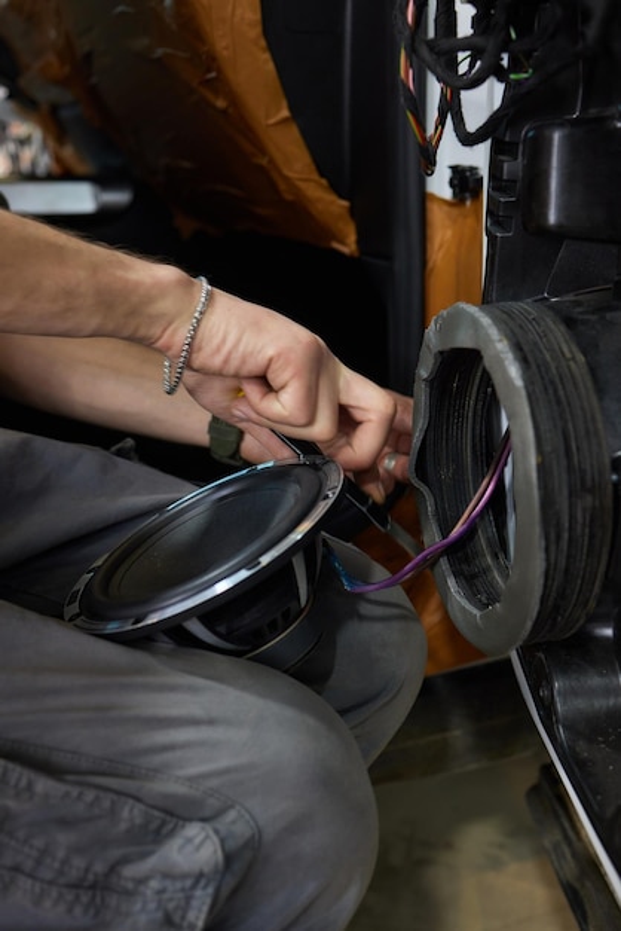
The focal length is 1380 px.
### What depth does the camera see the spot at pixel 79,287 at?
(A) 27.5 inches (B) 3.8 inches (C) 14.2 inches (D) 7.3 inches
(A) 27.5 inches

### Ranking the spot at pixel 216,528 and the spot at pixel 535,461 by distance from the camera, which comes out farther?
(A) the spot at pixel 216,528 (B) the spot at pixel 535,461
(A) the spot at pixel 216,528

### How far away does the silver beaded bracelet sit from the point where this was shot?
(A) 28.7 inches (B) 17.1 inches
(A) 28.7 inches

### what is distance of the purple wire @ 434,546 to the camera
(A) 27.6 inches (B) 19.3 inches
(A) 27.6 inches

